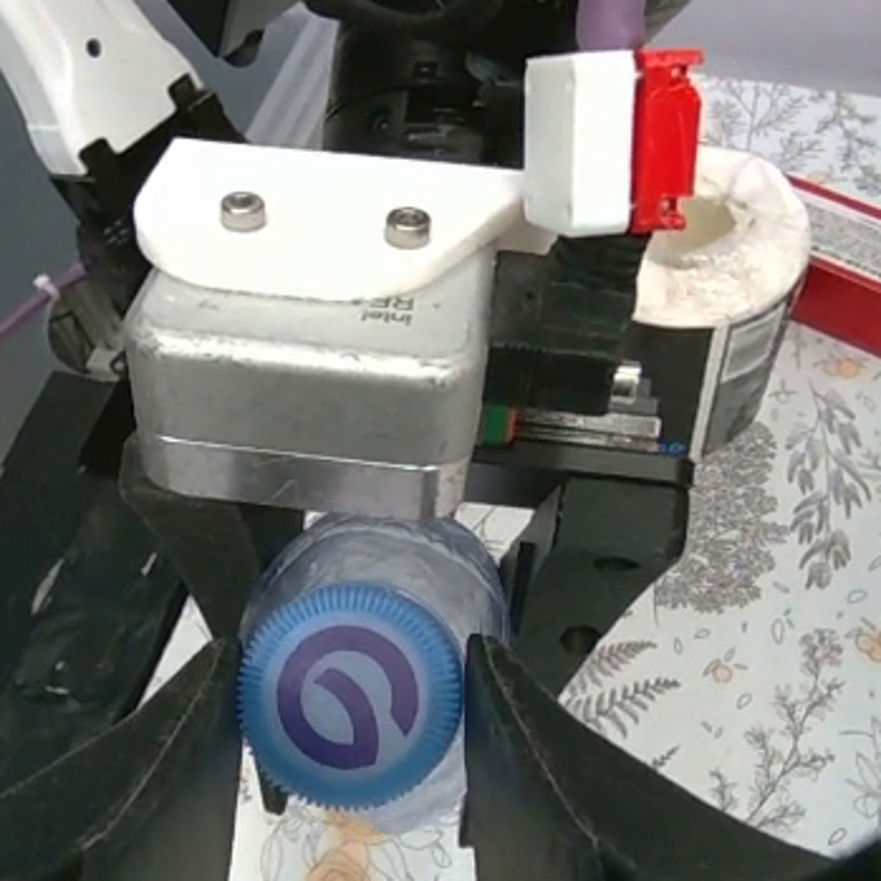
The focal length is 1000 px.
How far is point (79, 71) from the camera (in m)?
0.383
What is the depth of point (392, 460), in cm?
11.6
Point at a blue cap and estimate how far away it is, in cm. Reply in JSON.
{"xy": [349, 672], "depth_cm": 13.2}
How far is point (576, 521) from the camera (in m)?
0.165
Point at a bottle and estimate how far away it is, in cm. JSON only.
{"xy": [359, 622], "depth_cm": 13.2}
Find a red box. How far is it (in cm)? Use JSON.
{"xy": [877, 294], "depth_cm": 45.9}
